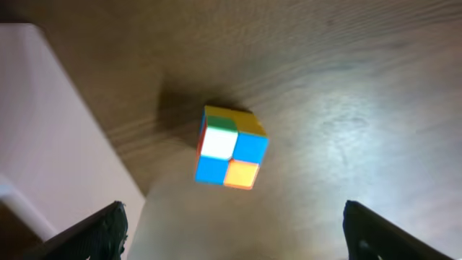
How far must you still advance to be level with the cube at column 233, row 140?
8.8 cm
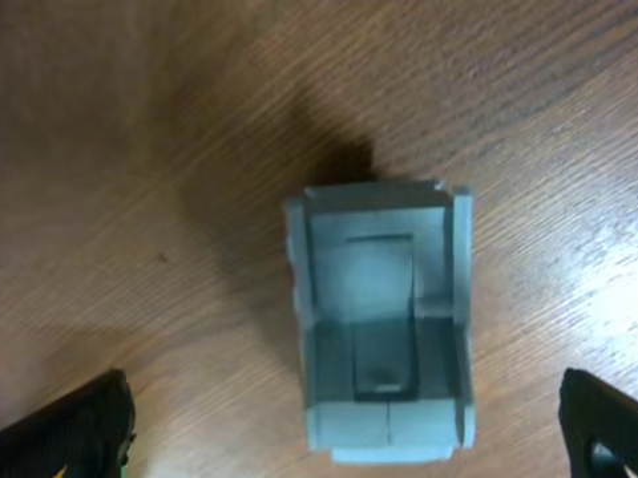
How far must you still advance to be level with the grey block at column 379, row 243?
3.1 cm
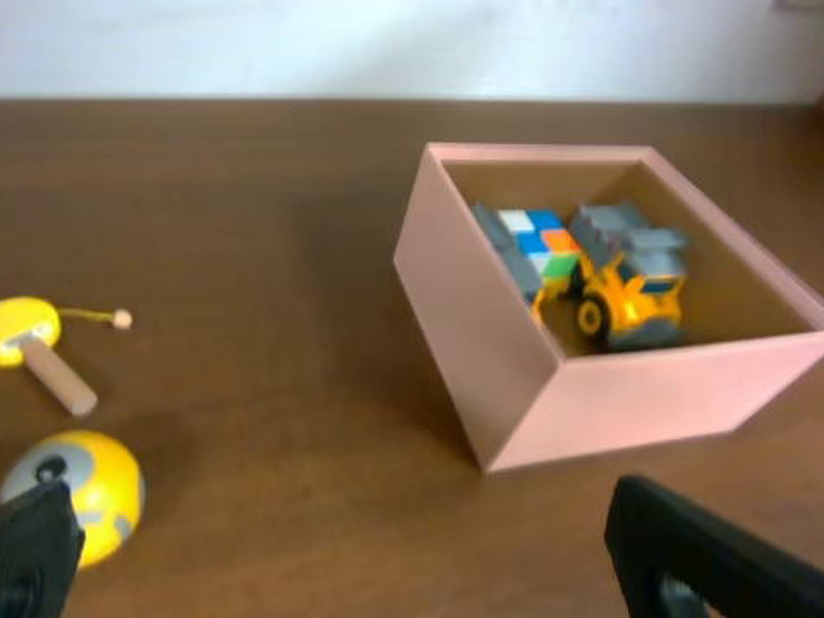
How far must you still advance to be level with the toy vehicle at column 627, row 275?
27.9 cm
